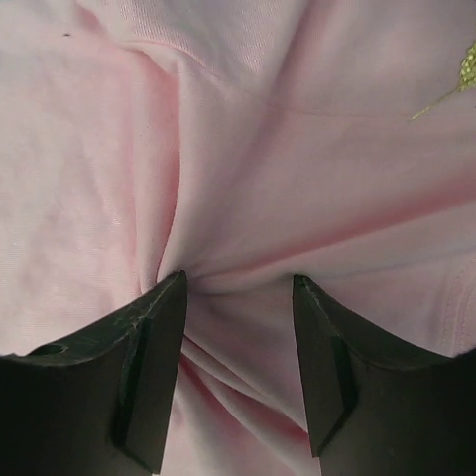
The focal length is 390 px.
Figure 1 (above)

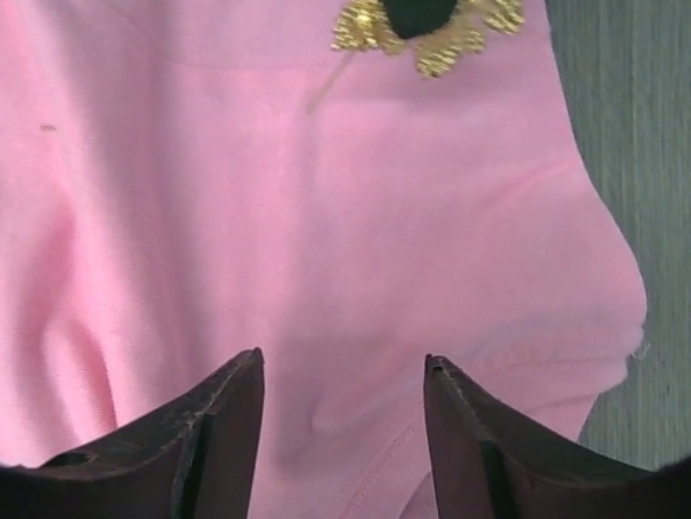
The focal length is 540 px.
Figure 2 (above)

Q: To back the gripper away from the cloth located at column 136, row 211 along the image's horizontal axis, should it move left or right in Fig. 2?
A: right
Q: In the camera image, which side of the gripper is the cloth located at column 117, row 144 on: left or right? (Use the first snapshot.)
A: left
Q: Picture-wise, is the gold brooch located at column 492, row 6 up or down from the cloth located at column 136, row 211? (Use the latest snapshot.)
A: up
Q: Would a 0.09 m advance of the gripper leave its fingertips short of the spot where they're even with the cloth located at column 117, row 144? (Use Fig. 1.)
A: no
